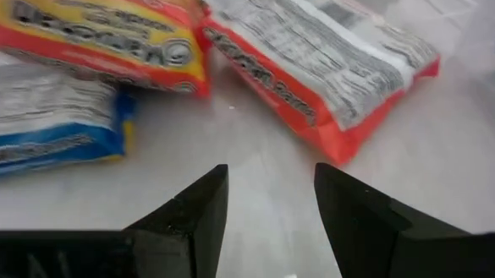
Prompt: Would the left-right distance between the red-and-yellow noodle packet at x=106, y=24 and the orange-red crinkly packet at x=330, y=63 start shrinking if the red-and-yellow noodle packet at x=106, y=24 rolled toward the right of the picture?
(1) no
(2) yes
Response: 2

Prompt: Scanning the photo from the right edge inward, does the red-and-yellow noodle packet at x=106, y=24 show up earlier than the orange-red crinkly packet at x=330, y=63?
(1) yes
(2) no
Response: 2

